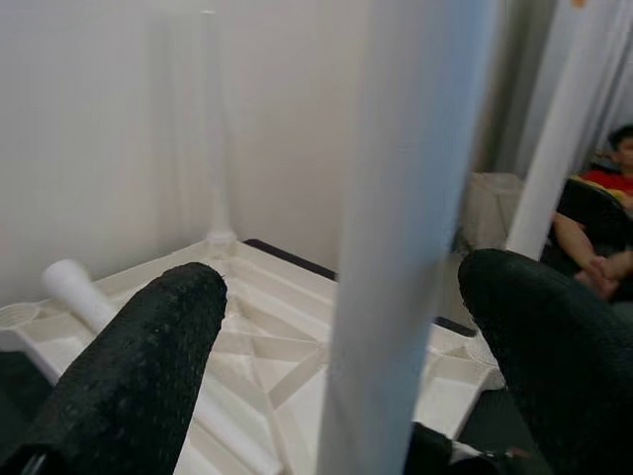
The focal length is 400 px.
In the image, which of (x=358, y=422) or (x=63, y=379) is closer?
(x=63, y=379)

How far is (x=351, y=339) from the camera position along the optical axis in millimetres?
96

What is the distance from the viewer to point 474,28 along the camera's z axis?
0.073m

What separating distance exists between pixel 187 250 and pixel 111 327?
679 millimetres

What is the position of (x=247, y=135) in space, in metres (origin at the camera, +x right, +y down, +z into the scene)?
(-0.138, -0.196, 0.772)

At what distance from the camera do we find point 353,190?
0.295ft

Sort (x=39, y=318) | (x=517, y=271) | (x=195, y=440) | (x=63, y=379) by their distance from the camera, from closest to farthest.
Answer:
(x=63, y=379)
(x=517, y=271)
(x=195, y=440)
(x=39, y=318)

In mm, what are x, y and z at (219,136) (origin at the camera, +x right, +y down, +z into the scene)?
(-173, -174, 689)

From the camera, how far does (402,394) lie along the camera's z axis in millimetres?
98

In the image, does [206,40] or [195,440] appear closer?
[195,440]

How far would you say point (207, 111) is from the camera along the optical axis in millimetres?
665

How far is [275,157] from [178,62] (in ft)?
0.889

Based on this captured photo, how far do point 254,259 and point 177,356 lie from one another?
0.644 meters

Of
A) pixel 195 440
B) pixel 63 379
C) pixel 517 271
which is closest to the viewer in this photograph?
pixel 63 379

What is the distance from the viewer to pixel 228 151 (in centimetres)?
75.1

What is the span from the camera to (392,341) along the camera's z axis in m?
0.093

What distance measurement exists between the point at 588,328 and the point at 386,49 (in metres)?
0.062

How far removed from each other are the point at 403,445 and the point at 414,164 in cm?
7.6

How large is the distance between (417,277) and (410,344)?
0.057ft

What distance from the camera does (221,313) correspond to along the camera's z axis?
0.099 m

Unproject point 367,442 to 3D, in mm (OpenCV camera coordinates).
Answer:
(12, 52, 102)

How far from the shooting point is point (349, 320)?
96 mm

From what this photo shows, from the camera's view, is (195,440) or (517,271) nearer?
(517,271)
